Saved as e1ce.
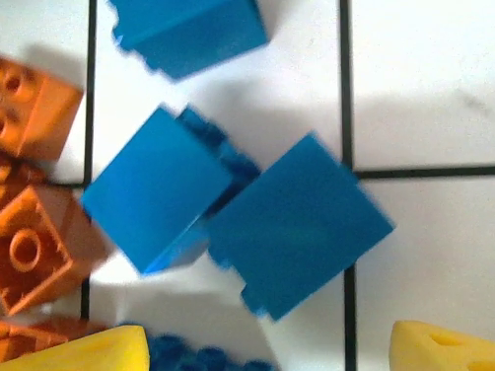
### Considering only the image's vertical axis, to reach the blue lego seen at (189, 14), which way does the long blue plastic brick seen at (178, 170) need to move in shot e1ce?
up

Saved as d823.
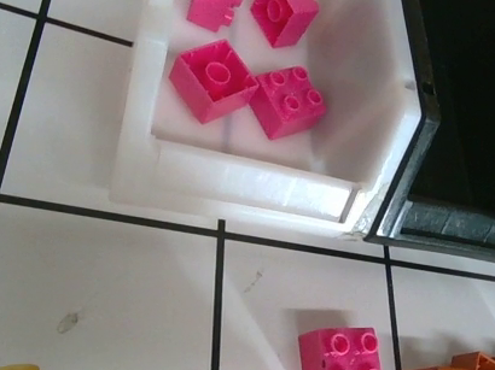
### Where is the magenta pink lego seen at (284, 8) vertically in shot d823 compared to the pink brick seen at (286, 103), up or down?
up

